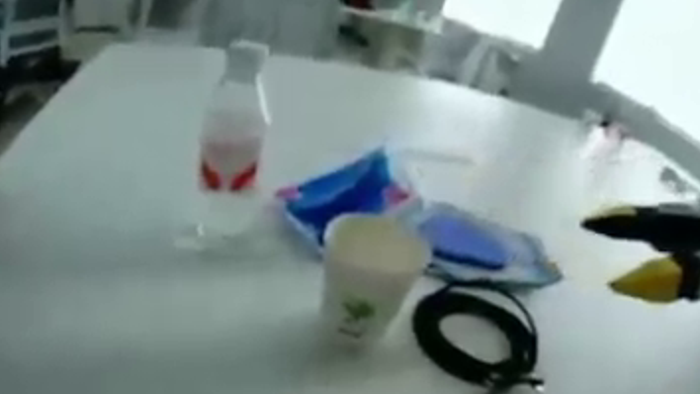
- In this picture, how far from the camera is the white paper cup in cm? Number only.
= 27.7
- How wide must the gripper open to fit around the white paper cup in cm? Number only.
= 6.0
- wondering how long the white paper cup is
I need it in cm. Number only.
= 9.0
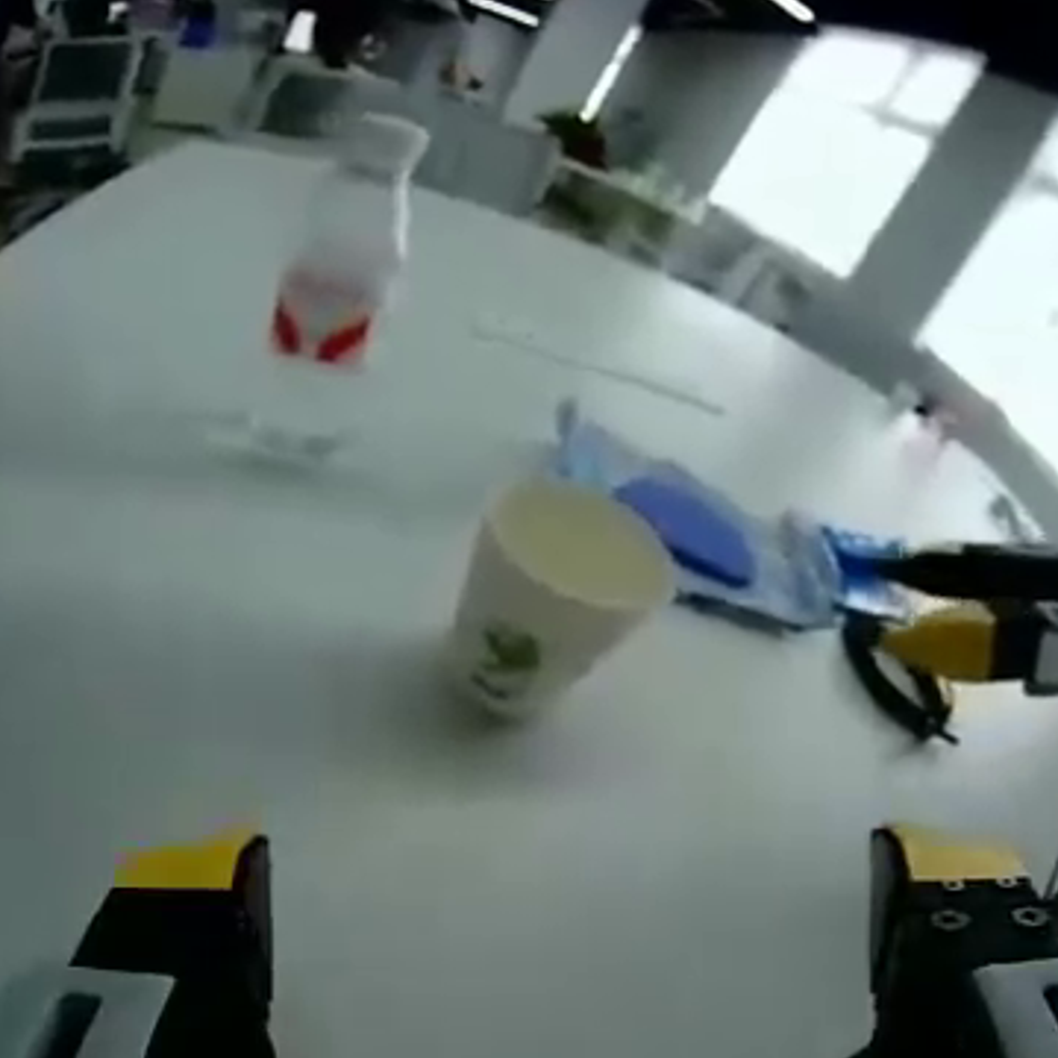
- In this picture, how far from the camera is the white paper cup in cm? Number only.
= 22.2
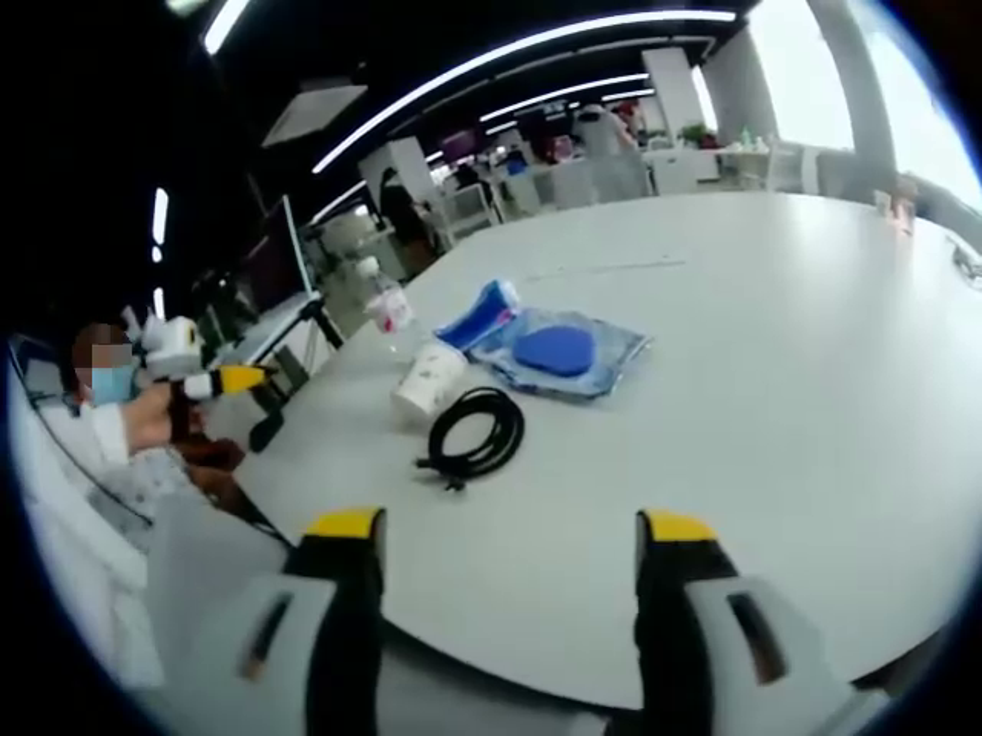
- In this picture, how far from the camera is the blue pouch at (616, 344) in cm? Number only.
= 33.8
